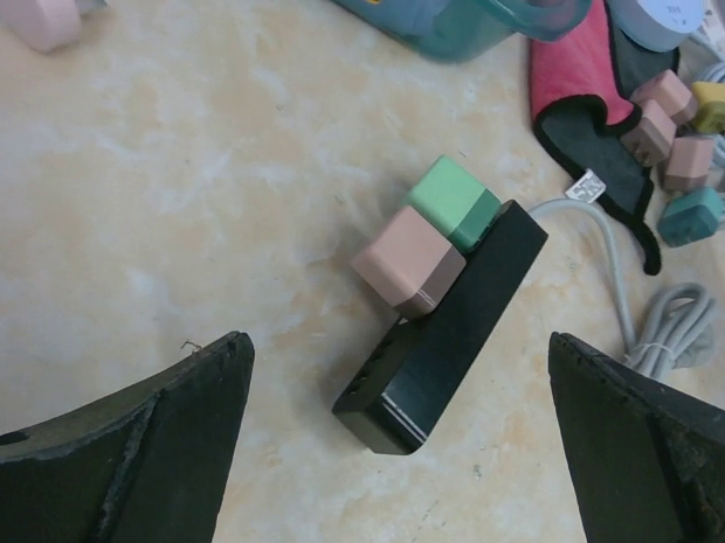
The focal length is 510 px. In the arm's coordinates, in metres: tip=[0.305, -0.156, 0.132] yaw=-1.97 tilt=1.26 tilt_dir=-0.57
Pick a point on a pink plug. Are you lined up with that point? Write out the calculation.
Pink plug: pixel (409, 259)
Where the gripper would land if lowered straight down: (287, 391)
Error right in the picture: about 0.042 m
Error up in the picture: about 0.061 m
Picture right, in the arm's axes = (cos(yaw), sin(yaw)) = (cos(-1.97), sin(-1.97)) = (-0.389, -0.921)
Picture up, in the arm's axes = (-sin(yaw), cos(yaw)) = (0.921, -0.389)
Move = error right * picture right + error up * picture up = 0.042 * (-0.389, -0.921) + 0.061 * (0.921, -0.389) = (0.040, -0.062) m
Goal = tip + move = (0.305, -0.156) + (0.040, -0.062) = (0.345, -0.218) m
Length of the move = sqrt(0.040^2 + (-0.062)^2) = 0.074 m
Lined up (within 0.02 m)? 0.074 >= 0.02, so no
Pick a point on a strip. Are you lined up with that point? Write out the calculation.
Strip: pixel (444, 331)
Where the gripper would land if lowered straight down: (287, 391)
Error right in the picture: about 0.061 m
Error up in the picture: about 0.027 m
Picture right, in the arm's axes = (cos(yaw), sin(yaw)) = (cos(-1.97), sin(-1.97)) = (-0.389, -0.921)
Picture up, in the arm's axes = (-sin(yaw), cos(yaw)) = (0.921, -0.389)
Move = error right * picture right + error up * picture up = 0.061 * (-0.389, -0.921) + 0.027 * (0.921, -0.389) = (0.001, -0.067) m
Goal = tip + move = (0.305, -0.156) + (0.001, -0.067) = (0.306, -0.223) m
Length of the move = sqrt(0.001^2 + (-0.067)^2) = 0.067 m
Lined up (within 0.02 m)? 0.067 >= 0.02, so no
